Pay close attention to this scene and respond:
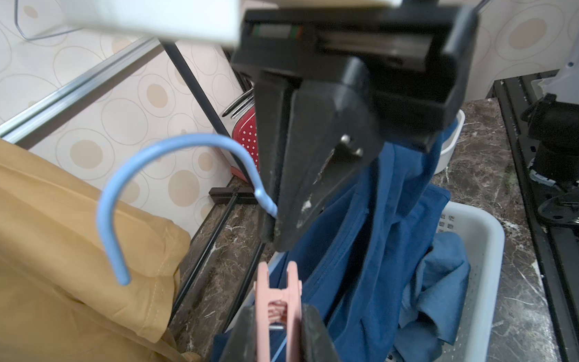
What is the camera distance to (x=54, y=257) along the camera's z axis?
0.150 metres

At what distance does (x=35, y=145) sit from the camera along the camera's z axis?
41.5 centimetres

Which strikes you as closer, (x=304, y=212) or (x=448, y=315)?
(x=304, y=212)

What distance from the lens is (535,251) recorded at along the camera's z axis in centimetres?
35.5

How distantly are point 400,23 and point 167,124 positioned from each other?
2.266 feet

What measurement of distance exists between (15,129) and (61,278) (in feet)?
1.363

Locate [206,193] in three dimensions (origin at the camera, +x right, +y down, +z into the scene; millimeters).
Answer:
(-278, 39, 754)

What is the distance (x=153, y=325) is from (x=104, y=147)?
1.622ft

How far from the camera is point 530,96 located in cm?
54.2

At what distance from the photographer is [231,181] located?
0.793 metres

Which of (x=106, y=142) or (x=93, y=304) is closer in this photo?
(x=93, y=304)

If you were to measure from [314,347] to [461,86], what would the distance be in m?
0.095

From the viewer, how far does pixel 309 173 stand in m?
0.098

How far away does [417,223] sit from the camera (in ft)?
1.014

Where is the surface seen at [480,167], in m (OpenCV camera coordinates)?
(0.376, -0.023, 0.473)

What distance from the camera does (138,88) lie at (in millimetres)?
576

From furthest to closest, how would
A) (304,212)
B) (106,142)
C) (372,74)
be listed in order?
(106,142) → (304,212) → (372,74)

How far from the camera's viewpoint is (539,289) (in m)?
0.320

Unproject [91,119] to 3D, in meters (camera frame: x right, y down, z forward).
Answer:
(-0.438, -0.127, 0.490)

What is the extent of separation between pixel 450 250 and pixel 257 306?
10.81 inches

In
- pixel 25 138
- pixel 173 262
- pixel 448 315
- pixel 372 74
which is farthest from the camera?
pixel 25 138

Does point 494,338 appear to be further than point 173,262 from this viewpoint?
Yes

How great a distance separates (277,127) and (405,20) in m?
0.056
